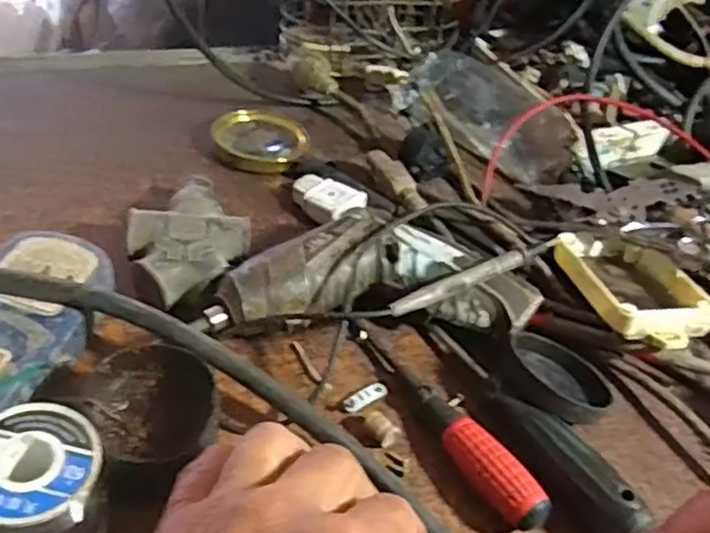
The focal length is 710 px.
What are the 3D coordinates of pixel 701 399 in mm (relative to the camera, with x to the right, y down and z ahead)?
(193, 74, 403)

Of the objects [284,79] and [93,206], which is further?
[284,79]

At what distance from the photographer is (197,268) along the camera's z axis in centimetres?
38.0

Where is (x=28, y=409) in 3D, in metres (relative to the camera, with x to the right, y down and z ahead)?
(-0.131, 0.058, 0.278)

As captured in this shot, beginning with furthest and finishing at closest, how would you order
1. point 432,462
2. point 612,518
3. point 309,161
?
point 309,161
point 432,462
point 612,518

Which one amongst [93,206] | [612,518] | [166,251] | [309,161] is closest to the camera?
[612,518]

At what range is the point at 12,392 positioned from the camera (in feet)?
0.994

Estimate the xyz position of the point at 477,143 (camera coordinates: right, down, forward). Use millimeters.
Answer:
(92, -92, 550)

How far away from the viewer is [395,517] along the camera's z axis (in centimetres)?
24.0

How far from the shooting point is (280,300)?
363 millimetres

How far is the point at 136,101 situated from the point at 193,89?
4.8 cm

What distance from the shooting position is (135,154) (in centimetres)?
49.7

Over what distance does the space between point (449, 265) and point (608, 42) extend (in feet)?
0.868

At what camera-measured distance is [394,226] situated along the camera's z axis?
406 mm

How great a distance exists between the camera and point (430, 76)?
1.884ft

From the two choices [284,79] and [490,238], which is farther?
[284,79]

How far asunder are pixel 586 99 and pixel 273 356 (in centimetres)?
31.3

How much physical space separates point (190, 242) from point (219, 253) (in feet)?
0.056

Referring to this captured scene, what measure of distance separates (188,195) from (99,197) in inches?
2.96

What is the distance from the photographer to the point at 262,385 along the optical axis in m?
0.336

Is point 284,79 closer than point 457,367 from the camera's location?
No

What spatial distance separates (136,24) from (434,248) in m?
1.483

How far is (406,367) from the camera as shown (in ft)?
1.256
